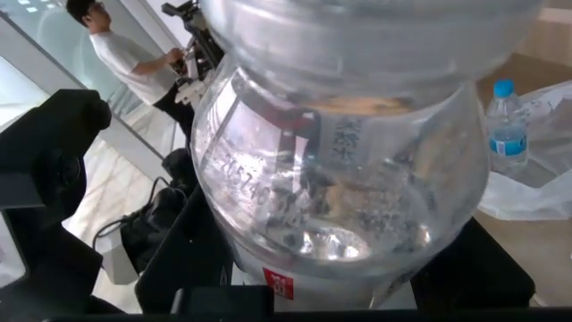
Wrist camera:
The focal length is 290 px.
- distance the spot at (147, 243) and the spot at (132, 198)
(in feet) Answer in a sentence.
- As the crow flies, the spot at (147, 243) to the spot at (132, 198) is 7.9 feet.
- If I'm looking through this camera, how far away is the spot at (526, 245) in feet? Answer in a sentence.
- The camera sees the spot at (526, 245) at a depth of 1.7 feet.
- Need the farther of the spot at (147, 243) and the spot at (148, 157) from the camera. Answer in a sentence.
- Given the spot at (147, 243) and the spot at (148, 157), the farther one from the lens is the spot at (148, 157).
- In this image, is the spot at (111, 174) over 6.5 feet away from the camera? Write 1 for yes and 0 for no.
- 1
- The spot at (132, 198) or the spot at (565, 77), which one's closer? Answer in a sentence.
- In the comparison between the spot at (565, 77) and the spot at (132, 198), the closer to the camera is the spot at (565, 77).
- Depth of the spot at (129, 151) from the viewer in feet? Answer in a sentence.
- The distance from the camera to the spot at (129, 151) is 8.9 feet.
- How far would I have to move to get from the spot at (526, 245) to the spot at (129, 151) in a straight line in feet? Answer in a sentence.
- Measured point to point, the spot at (526, 245) and the spot at (129, 151) are 9.5 feet apart.
